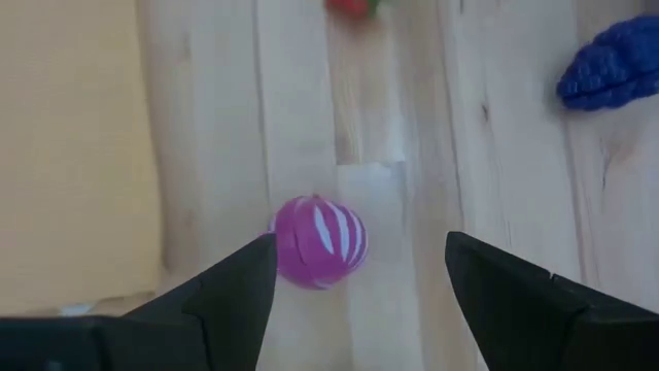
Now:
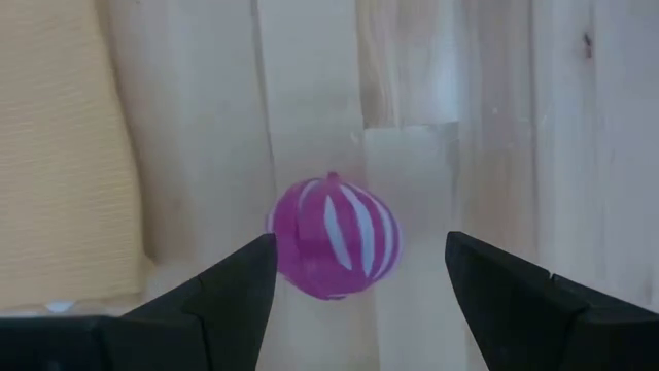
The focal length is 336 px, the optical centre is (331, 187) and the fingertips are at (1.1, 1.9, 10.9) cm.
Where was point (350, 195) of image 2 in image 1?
[332, 206]
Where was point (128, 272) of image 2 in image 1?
[147, 272]
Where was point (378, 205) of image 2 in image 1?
[351, 212]
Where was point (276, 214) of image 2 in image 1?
[277, 219]
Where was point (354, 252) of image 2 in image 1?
[337, 248]
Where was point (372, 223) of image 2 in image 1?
[347, 225]
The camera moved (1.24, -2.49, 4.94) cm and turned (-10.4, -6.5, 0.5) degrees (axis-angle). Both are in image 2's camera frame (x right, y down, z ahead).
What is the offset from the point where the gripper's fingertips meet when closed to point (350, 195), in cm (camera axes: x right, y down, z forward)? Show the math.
In image 1: (332, 206)
Lens distortion: small
Without the rotation = (332, 206) rotated by (10.4, 6.5, -0.5) degrees = (370, 144)
Shift in y = 144 - 195 = -51 px
Pixels from centre = 144 - 187 = -43 px
Depth = (focal length * move down - pixels from centre * move ahead) / shift = (336 * (-2.49) - (-43) * 4.94) / (-51) = (-836.64 - (-212.42)) / (-51) = -624.22 / (-51) = 12.2 cm
Right of the camera = (x - centre x) * depth / focal length = (350 - 331) * 12.2 / 336 = 0.7 cm
Down from the camera = (y - centre y) * depth / focal length = (195 - 187) * 12.2 / 336 = 0.3 cm
From the fingertips = (right, down, depth) - fingertips = (0.7, 0.3, 12.2) - (1.1, 1.9, 10.9) = (-0.4, -1.6, 1.3) cm
Between the fingers? no
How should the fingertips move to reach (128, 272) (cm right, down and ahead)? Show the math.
In image 1: (147, 272)
Lens distortion: small
Without the rotation = (147, 272) rotated by (10.4, 6.5, -0.5) degrees = (199, 208)
Shift in x = 199 - 128 = 71 px
Pixels from centre = 199 - 331 = -132 px
Depth = (focal length * move right - pixels from centre * move ahead) / shift = (336 * 1.24 - (-132) * 4.94) / 71 = (416.64 - (-652.08)) / 71 = 1068.72 / 71 = 15.1 cm
Right of the camera = (x - centre x) * depth / focal length = (128 - 331) * 15.1 / 336 = -9.1 cm
Down from the camera = (y - centre y) * depth / focal length = (272 - 187) * 15.1 / 336 = 3.8 cm
From the fingertips = (right, down, depth) - fingertips = (-9.1, 3.8, 15.1) - (1.1, 1.9, 10.9) = (-10.2, 1.9, 4.2) cm
Between the fingers? no
